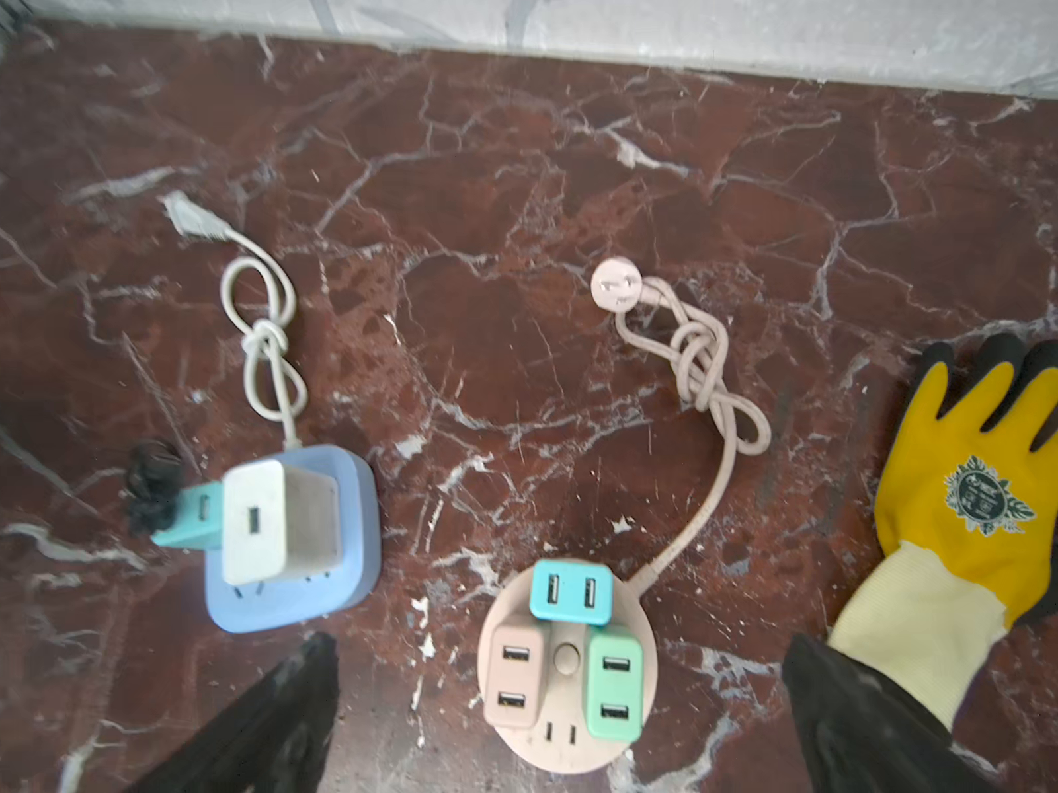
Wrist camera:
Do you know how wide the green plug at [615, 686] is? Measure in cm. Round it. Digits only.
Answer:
3
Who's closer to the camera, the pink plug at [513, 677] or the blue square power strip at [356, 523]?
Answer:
pink plug
